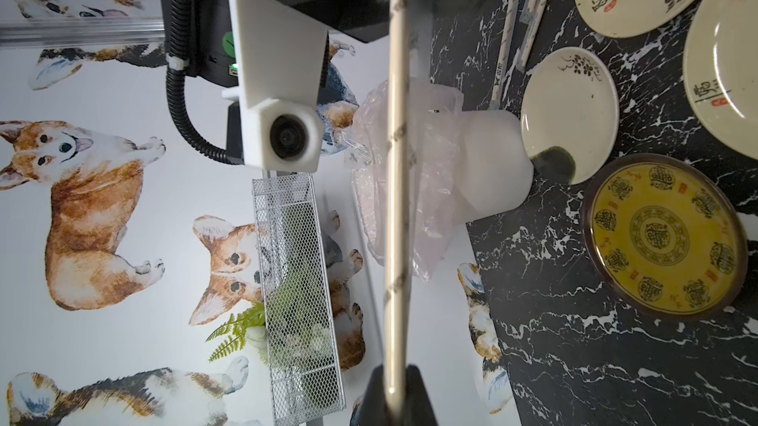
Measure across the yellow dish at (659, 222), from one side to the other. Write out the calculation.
True span ≈ 14.1 cm
Edges: (608, 282), (720, 192)
Span in the image = √((720 − 608)² + (282 − 192)²) = 144 px
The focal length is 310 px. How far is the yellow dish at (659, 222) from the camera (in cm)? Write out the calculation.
Depth = focal length × true span / span in the image = 310 × 14.1 / 144 = 30.4 cm
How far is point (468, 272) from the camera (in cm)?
73.2
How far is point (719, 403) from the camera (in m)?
0.28
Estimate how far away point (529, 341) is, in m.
0.55
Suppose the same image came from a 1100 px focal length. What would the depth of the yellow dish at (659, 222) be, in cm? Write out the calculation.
Depth = focal length × true span / span in the image = 1100 × 14.1 / 144 = 107.7 cm
